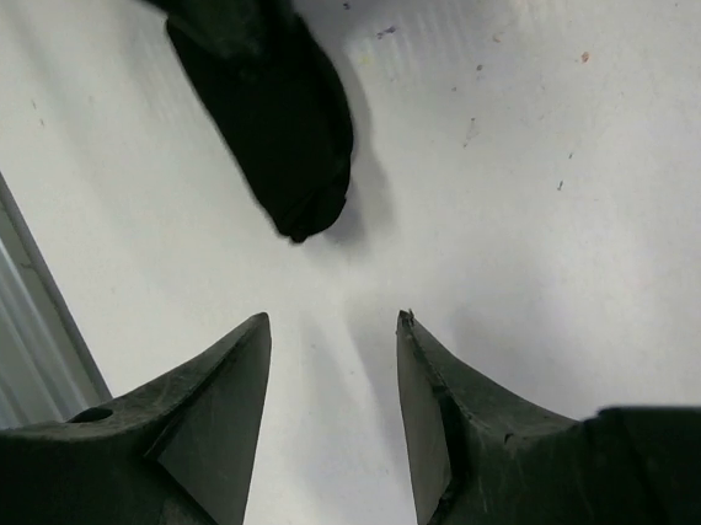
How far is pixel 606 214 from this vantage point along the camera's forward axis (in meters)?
0.16

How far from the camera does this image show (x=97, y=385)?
23.3 cm

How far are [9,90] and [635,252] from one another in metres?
0.25

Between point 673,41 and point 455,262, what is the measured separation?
3.67 inches

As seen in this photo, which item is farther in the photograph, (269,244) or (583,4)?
(269,244)

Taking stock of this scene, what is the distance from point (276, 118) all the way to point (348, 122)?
0.03 m

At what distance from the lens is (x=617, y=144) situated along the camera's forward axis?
15.3 centimetres

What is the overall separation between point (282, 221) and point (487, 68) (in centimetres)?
8.3

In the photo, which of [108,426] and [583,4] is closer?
[108,426]

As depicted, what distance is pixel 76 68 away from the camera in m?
0.19

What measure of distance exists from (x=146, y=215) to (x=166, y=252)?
0.057ft

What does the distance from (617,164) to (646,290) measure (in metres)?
0.04

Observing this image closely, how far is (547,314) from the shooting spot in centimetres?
17.2

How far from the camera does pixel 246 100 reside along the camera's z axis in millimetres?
153

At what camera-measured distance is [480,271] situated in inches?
6.84

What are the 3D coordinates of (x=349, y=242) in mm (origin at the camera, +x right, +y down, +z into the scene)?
(0, -7, 183)

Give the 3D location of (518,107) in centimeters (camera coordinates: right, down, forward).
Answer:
(5.5, -5.0, 15.7)

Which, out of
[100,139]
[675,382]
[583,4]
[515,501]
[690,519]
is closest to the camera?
[690,519]

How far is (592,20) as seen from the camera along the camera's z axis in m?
0.15

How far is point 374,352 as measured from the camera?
0.19 m

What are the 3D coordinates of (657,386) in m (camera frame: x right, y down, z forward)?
(0.108, 0.044, 0.169)

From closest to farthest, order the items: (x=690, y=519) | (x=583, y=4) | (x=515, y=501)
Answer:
(x=690, y=519)
(x=515, y=501)
(x=583, y=4)
